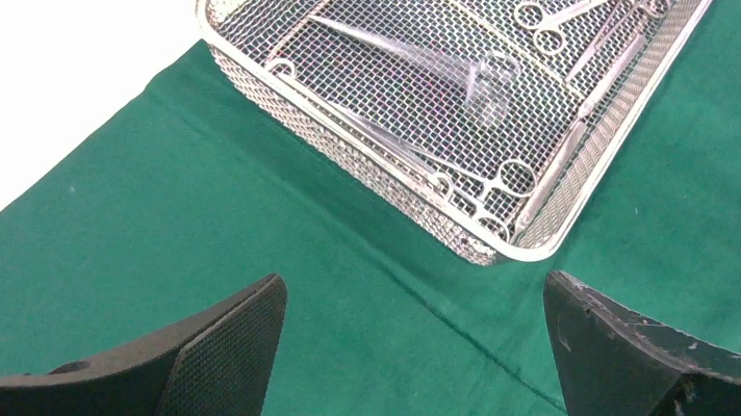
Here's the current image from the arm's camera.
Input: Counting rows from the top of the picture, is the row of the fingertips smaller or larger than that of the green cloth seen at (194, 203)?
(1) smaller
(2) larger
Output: 2
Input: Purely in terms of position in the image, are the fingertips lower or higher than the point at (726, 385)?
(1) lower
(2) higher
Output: 2
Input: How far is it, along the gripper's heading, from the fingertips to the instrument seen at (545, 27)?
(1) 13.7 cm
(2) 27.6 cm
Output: 2
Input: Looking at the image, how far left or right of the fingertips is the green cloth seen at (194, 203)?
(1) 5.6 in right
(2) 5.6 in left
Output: 2
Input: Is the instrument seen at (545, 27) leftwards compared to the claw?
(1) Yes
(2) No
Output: 2
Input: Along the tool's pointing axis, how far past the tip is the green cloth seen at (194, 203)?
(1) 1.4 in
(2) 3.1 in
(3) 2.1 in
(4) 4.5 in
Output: 4
